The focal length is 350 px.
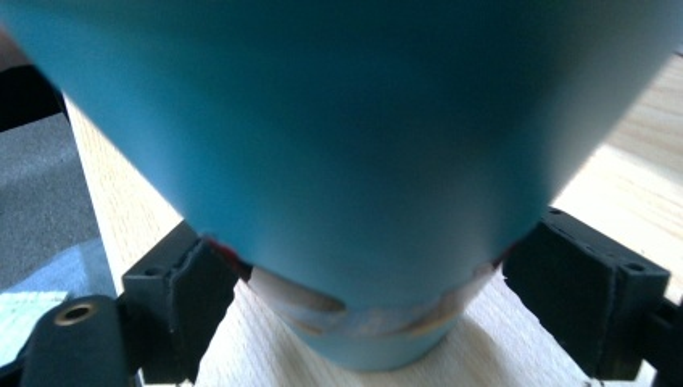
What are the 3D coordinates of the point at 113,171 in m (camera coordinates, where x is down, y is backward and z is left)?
(-0.012, -0.189, 0.124)

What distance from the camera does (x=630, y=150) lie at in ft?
0.53

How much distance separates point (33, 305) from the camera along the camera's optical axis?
0.741 feet

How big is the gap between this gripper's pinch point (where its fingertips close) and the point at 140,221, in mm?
114

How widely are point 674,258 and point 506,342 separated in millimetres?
72

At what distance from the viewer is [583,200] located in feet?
0.48

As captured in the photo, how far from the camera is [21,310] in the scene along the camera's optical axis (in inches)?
8.82

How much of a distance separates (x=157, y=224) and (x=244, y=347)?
75 millimetres

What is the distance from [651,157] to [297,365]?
17.6cm

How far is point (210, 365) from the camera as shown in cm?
11.3

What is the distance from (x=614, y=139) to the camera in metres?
0.17

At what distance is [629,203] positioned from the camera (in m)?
0.14

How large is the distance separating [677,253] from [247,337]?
15.7cm

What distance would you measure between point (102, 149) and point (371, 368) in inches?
7.60

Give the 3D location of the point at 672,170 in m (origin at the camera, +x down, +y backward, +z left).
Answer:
(-0.010, -0.151, -0.144)

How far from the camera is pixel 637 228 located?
0.14 meters

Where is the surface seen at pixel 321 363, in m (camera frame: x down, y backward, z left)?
(0.056, -0.115, 0.006)

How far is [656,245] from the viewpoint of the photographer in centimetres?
13.0
